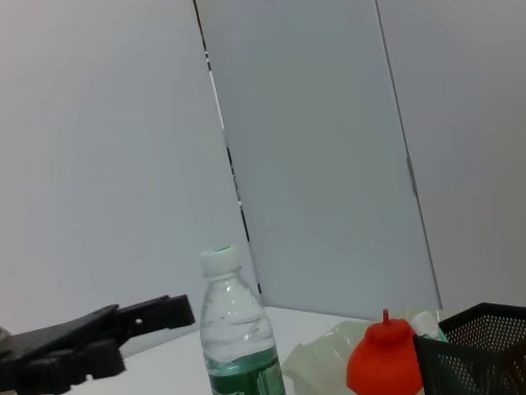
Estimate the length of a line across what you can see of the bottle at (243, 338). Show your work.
Physical span ≈ 5.9 cm
Opposite edges: (202, 347), (272, 332)
Apparent span = √((272 - 202)² + (347 - 332)²) = 72 px
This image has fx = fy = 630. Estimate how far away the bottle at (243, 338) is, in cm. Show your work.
Distance from the camera = focal length · physical span / apparent span = 630 · 5.9 / 72 = 51.6 cm
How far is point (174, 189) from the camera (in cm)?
100.7
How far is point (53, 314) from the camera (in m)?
0.901
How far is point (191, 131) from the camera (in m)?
1.026
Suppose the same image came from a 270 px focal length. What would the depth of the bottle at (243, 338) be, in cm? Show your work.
Distance from the camera = focal length · physical span / apparent span = 270 · 5.9 / 72 = 22.1 cm
